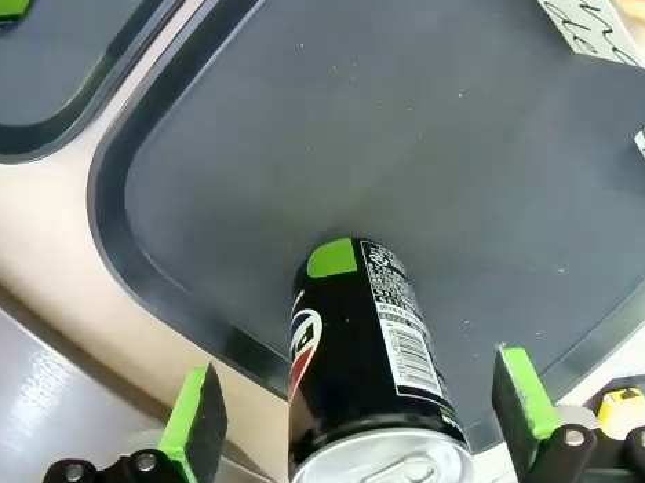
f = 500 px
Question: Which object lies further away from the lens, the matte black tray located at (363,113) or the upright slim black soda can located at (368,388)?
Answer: matte black tray

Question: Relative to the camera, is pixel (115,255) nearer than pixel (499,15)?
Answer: No

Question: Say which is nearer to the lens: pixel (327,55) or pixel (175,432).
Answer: pixel (175,432)

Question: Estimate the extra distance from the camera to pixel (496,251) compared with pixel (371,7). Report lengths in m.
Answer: 0.049

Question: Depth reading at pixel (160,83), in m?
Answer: 0.185

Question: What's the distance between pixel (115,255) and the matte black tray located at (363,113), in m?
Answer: 0.123

